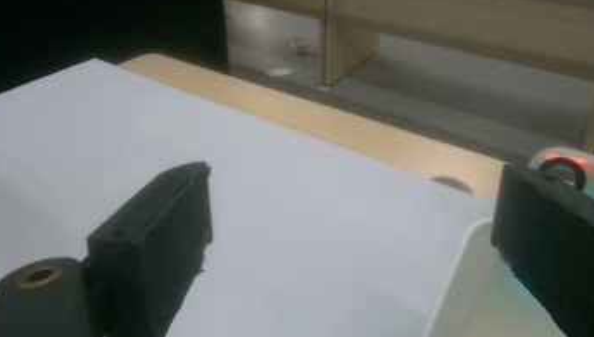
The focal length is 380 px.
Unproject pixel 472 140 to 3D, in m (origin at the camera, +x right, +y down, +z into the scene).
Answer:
(0.731, -0.115, 1.521)

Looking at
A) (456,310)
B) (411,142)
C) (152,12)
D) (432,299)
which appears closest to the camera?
(456,310)

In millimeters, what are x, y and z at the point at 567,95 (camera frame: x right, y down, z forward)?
(1380, -370, 1820)

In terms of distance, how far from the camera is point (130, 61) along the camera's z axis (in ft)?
2.036

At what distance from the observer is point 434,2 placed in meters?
1.396

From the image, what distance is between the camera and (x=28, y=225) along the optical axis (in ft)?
1.068

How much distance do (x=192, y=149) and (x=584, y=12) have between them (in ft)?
4.510

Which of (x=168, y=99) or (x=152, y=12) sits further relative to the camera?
(x=152, y=12)

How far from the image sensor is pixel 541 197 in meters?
0.080

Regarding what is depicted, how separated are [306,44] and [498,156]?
133.1cm

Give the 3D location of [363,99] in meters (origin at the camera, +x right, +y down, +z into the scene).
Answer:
(0.322, -0.334, 1.790)

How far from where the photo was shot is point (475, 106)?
1.743 metres

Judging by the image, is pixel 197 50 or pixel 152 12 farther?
pixel 197 50

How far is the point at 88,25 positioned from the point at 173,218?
49.48 inches

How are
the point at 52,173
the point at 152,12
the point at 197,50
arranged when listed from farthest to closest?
the point at 197,50
the point at 152,12
the point at 52,173

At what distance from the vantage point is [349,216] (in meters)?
0.325

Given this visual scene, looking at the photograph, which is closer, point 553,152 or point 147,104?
point 553,152

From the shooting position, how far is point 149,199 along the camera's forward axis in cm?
7.7

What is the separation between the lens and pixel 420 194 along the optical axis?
344mm

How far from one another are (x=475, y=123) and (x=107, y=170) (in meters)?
1.602

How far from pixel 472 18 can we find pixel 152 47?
46.69 inches

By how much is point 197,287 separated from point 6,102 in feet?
1.300

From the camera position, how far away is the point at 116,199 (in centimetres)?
34.8
